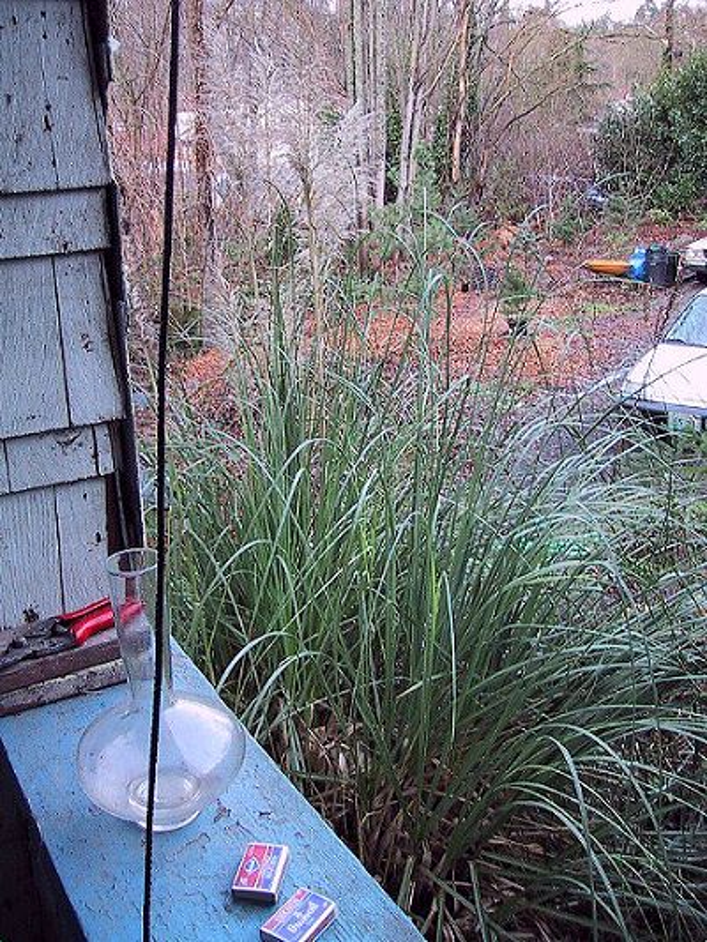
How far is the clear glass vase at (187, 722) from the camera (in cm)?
81.6
